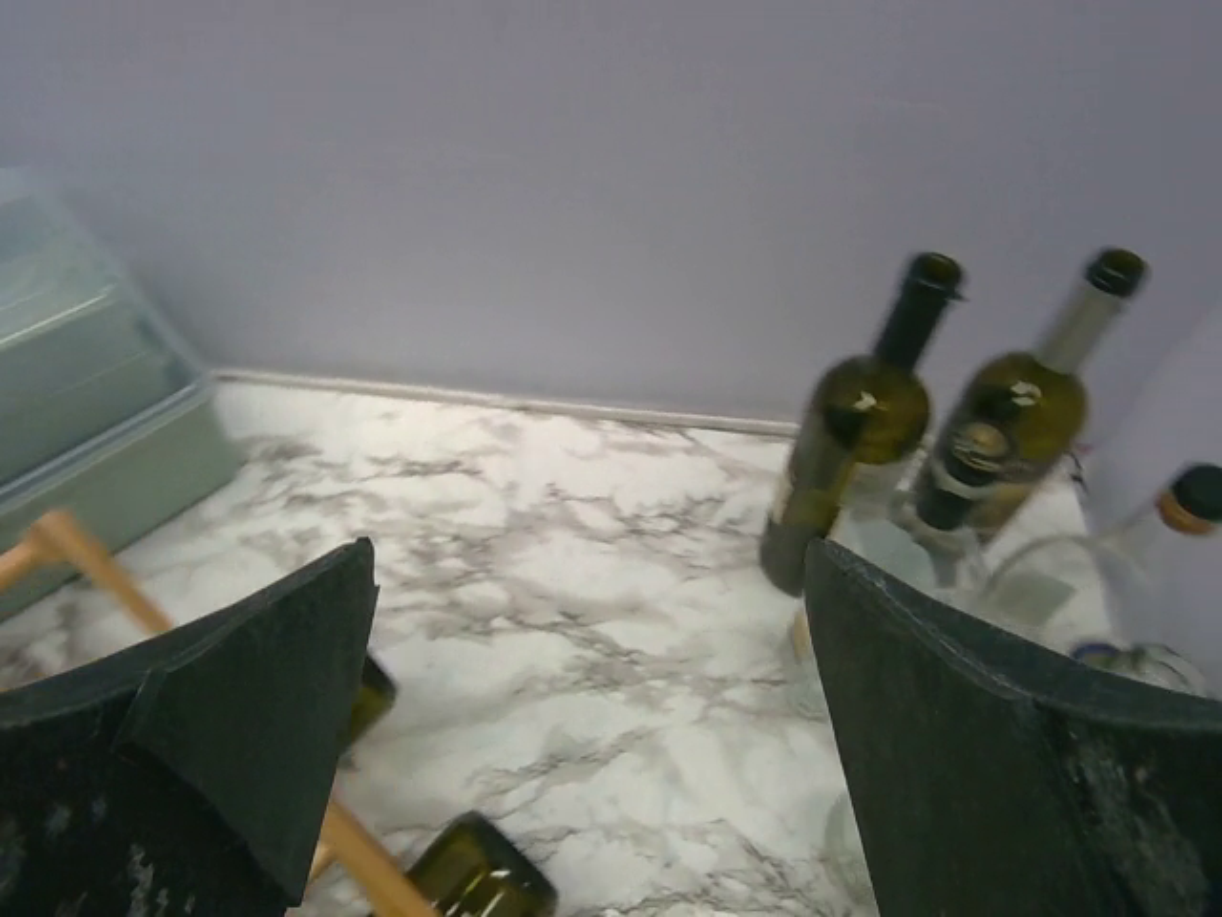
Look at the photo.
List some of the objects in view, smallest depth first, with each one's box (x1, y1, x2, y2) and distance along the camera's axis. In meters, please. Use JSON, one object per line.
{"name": "wooden rack", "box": [0, 510, 439, 917], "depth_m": 0.325}
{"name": "clear glass bottle", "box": [781, 416, 1012, 718], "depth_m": 0.369}
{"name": "dark green wine bottle", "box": [407, 812, 558, 917], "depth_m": 0.375}
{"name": "clear glass bottle", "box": [972, 464, 1222, 644], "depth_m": 0.387}
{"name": "dark green wine bottle", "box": [760, 252, 962, 596], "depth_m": 0.436}
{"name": "translucent plastic box", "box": [0, 170, 239, 550], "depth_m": 0.506}

